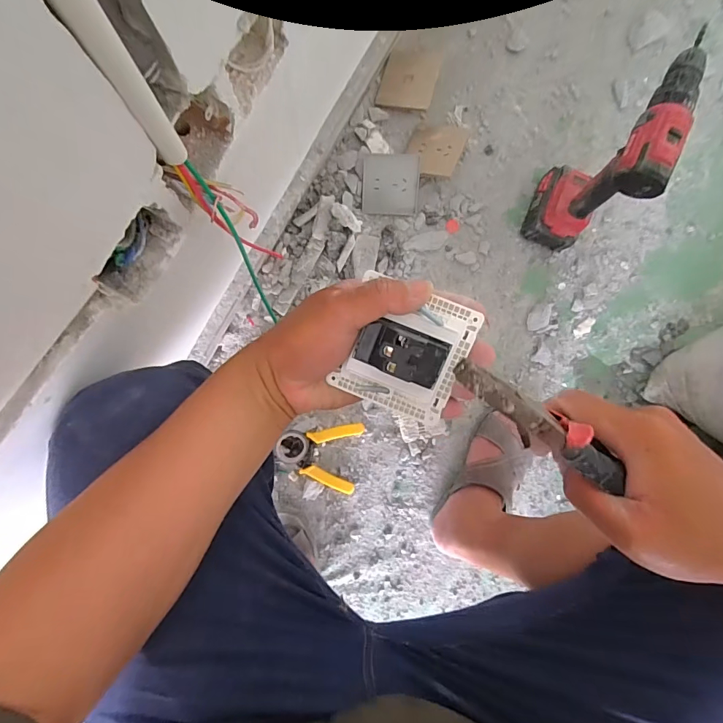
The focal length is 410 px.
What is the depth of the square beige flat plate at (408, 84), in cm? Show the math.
Endpoints: (375, 103), (440, 53)
Physical span ≈ 12.3 cm
Span in pixels = √((440 - 375)² + (103 - 53)²) = 82 px
Distance = focal length × physical span / span in pixels = 410 × 12.3 / 82 = 61.5 cm
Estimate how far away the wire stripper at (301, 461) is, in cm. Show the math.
Endpoints: (283, 433), (363, 433)
Physical span ≈ 12.7 cm
Span in pixels = 363 - 283 = 80 px
Distance = focal length × physical span / span in pixels = 410 × 12.7 / 80 = 65.1 cm
